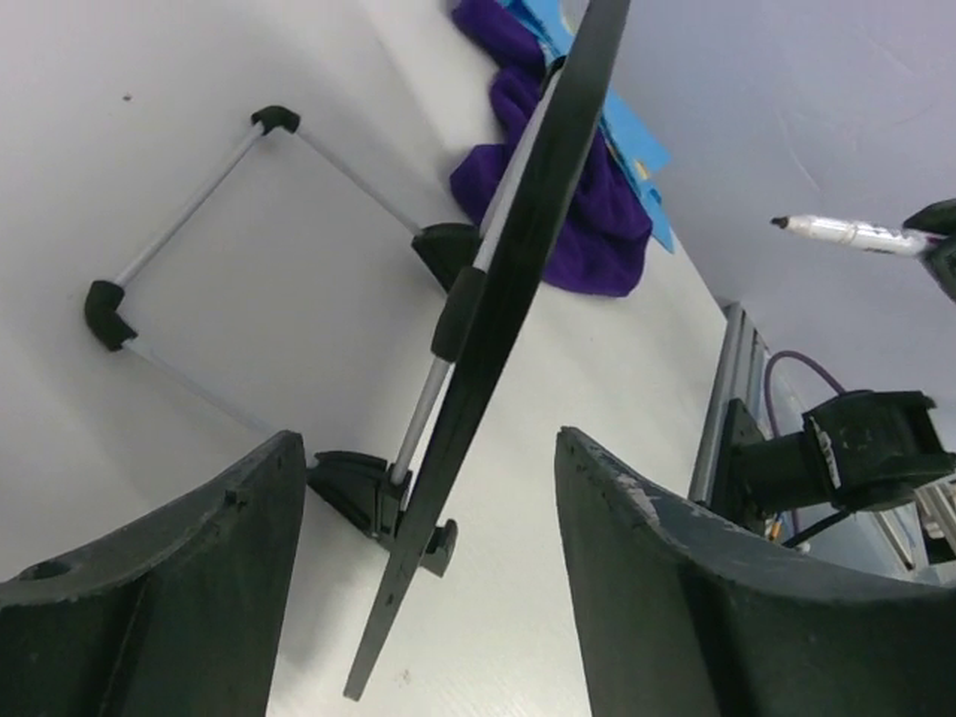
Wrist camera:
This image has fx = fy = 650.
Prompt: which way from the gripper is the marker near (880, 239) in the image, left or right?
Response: right

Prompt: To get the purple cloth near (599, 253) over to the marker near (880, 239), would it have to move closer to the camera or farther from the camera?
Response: closer

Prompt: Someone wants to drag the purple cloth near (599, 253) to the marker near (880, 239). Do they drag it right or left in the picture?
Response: right

